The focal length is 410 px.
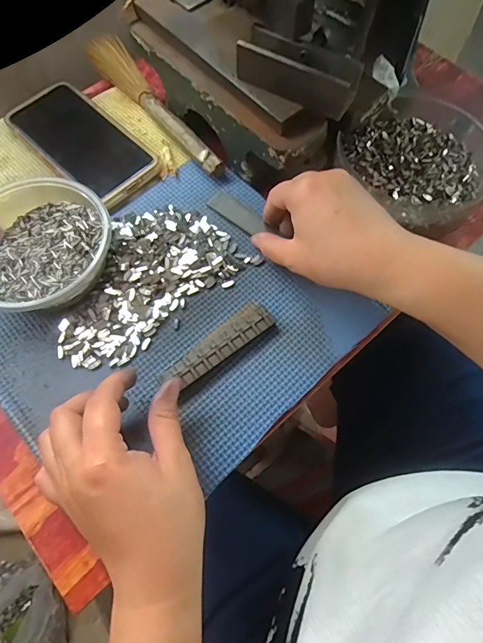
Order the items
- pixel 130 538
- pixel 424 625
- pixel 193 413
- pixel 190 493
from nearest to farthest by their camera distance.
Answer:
pixel 424 625, pixel 130 538, pixel 190 493, pixel 193 413

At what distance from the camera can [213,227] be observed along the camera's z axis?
35.9 centimetres

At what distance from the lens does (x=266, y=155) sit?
0.33 metres

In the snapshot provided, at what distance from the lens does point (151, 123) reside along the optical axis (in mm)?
416

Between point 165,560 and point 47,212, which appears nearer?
point 165,560

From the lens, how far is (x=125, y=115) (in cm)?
42.1

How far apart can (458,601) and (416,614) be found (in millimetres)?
26

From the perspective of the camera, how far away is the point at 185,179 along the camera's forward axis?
38.6cm

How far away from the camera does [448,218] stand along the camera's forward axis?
352 millimetres

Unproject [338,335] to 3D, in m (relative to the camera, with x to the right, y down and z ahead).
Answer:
(0.077, 0.011, 0.325)

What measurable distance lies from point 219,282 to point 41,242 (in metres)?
0.15

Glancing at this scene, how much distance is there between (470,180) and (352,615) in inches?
14.31

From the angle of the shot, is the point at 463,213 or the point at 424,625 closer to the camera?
the point at 424,625

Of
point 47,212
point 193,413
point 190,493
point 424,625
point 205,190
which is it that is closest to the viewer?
point 424,625

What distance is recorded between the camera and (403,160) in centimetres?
37.6

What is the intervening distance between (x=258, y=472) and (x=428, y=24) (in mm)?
1001

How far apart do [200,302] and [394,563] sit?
0.765 feet

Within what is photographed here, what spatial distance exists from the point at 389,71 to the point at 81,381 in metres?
0.39

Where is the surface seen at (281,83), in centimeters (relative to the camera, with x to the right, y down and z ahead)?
(3.0, -17.9, 30.7)

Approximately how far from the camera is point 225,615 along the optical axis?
385mm

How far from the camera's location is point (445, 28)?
74.8 cm

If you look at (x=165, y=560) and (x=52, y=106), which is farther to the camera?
(x=52, y=106)

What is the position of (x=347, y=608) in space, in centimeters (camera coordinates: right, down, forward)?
(6.8, 18.4, 26.2)
